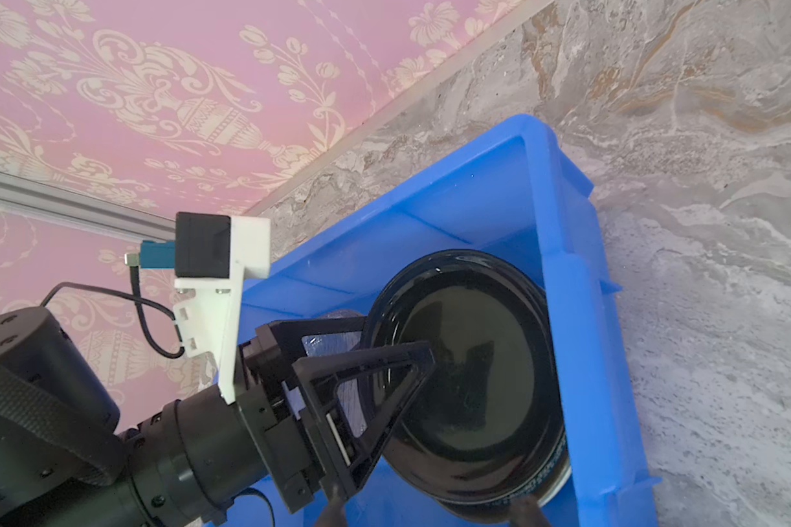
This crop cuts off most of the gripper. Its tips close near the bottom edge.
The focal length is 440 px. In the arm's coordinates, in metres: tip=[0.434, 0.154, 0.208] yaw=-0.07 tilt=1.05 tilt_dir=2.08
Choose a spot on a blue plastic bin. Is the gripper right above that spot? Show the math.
Blue plastic bin: pixel (502, 201)
Going straight down, the gripper lands at: (606, 493)
Offset right in the picture ≈ -0.062 m
Offset up in the picture ≈ 0.154 m
Picture right, in the arm's axes = (cos(yaw), sin(yaw)) = (cos(-0.07), sin(-0.07)) = (0.998, -0.070)
Picture up, in the arm's axes = (-sin(yaw), cos(yaw)) = (0.070, 0.998)
Move = offset right × picture right + offset up × picture up = -0.062 × (0.998, -0.070) + 0.154 × (0.070, 0.998) = (-0.051, 0.158) m
Goal = tip + move = (0.434, 0.154) + (-0.051, 0.158) = (0.383, 0.312) m
Length of the move = √((-0.051)² + 0.158²) = 0.166 m
Lined up (within 0.02 m)? 0.166 ≥ 0.02, so no
